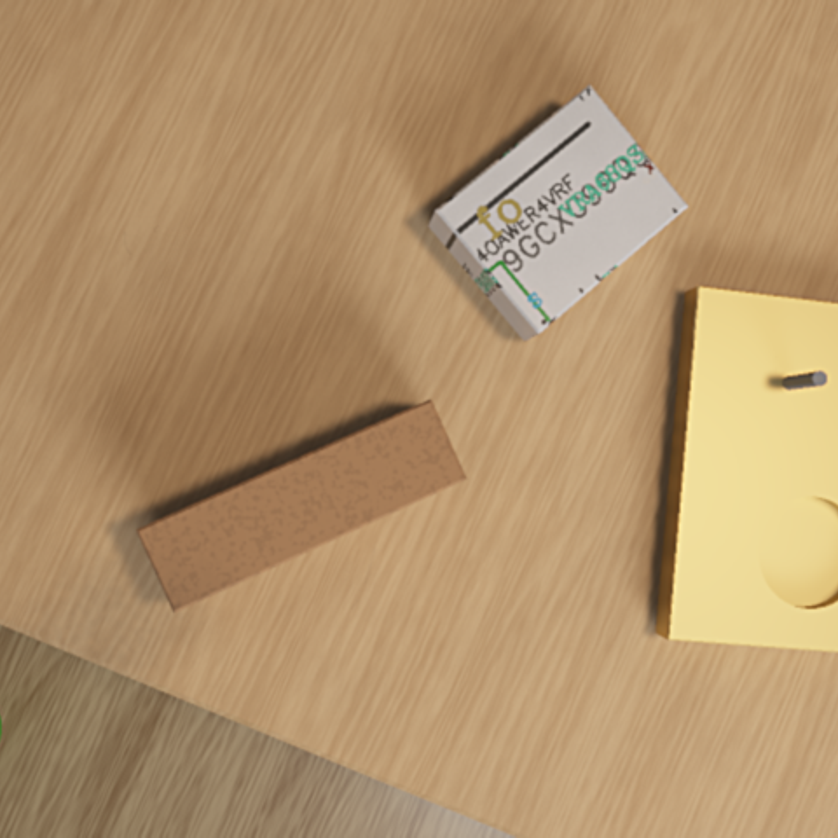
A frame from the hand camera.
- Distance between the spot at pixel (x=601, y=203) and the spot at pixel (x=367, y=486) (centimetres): 11.2 centimetres
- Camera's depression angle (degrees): 85 degrees
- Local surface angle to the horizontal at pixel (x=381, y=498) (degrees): 0 degrees
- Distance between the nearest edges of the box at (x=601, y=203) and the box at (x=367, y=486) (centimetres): 3.9 centimetres
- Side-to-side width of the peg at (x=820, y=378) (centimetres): 0.5 centimetres
